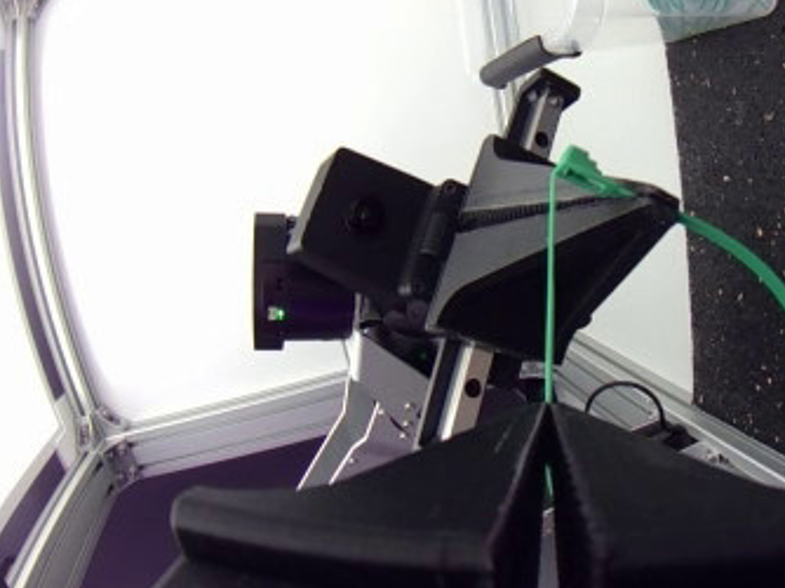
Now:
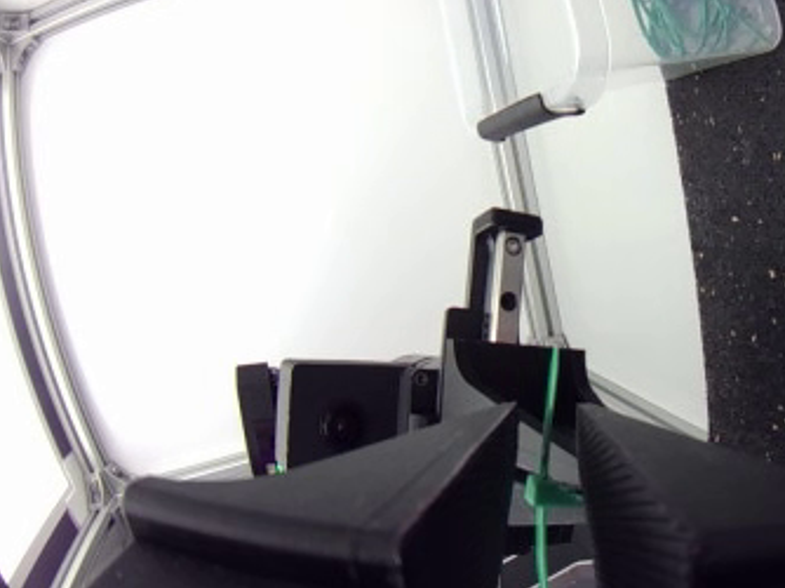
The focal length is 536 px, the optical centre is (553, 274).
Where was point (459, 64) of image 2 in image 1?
[466, 16]
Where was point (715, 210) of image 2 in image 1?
[708, 170]
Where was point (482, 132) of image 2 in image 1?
[485, 78]
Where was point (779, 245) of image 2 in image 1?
[767, 204]
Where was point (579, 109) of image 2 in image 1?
[575, 51]
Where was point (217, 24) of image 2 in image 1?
out of view
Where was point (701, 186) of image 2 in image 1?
[695, 146]
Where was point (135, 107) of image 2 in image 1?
[146, 54]
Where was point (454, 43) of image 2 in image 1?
out of view
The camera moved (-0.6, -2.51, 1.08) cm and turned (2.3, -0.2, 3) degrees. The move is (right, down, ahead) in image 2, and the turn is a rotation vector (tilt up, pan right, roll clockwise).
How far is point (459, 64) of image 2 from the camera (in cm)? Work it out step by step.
Match in image 1: (466, 16)
Lens distortion: too large to triangulate
Estimated depth ≈ 37.9 cm
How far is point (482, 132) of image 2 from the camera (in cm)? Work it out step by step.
Match in image 1: (485, 78)
Lens distortion: too large to triangulate
Estimated depth ≈ 34.2 cm
